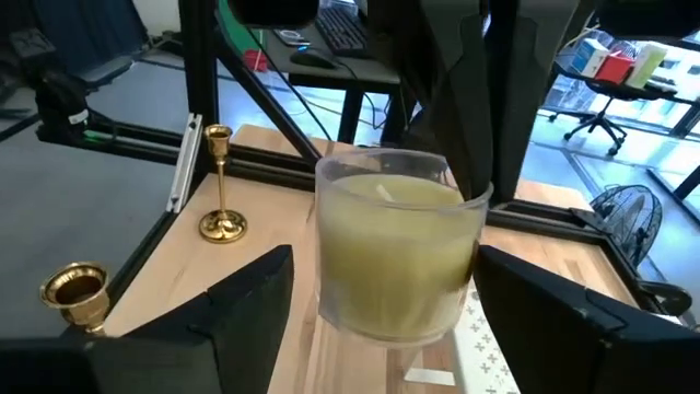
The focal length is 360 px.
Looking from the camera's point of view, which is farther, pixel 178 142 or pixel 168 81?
pixel 168 81

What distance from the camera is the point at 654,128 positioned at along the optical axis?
137.80 inches

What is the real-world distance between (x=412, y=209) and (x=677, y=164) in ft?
13.737

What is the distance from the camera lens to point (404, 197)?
0.117 m

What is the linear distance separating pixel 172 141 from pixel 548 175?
266.1 cm

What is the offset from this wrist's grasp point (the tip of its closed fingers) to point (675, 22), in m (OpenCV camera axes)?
(0.115, -0.087, 0.029)

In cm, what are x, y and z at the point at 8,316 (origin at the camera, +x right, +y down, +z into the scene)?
(-117.9, 40.3, 118.8)

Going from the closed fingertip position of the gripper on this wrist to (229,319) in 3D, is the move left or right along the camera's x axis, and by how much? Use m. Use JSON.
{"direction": "left", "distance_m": 0.033}

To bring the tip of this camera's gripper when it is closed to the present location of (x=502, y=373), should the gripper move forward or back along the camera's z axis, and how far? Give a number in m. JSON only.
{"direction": "forward", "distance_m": 0.146}

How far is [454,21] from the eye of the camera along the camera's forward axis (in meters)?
0.100

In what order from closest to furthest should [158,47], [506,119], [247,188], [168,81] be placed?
[506,119], [247,188], [168,81], [158,47]

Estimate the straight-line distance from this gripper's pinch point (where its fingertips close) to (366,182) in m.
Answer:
0.026

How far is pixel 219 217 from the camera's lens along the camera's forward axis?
517 millimetres

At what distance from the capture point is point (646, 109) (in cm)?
343.6

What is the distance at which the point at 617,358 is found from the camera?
0.184 ft

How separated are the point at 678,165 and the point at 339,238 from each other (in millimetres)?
4178

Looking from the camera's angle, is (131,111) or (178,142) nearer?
(178,142)

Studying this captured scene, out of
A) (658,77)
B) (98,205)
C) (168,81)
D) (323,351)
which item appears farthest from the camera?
(168,81)

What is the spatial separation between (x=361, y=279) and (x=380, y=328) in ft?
0.052

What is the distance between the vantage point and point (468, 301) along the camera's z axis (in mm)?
301

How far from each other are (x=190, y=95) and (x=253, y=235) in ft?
0.753

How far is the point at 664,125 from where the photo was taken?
3525mm

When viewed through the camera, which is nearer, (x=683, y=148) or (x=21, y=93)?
(x=21, y=93)

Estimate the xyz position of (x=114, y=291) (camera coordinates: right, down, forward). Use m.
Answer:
(-0.284, 0.110, 0.410)

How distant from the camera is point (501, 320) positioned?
0.090 m

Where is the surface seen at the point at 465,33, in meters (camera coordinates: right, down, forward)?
(0.031, -0.047, 0.100)

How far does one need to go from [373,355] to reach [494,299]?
1.167 ft
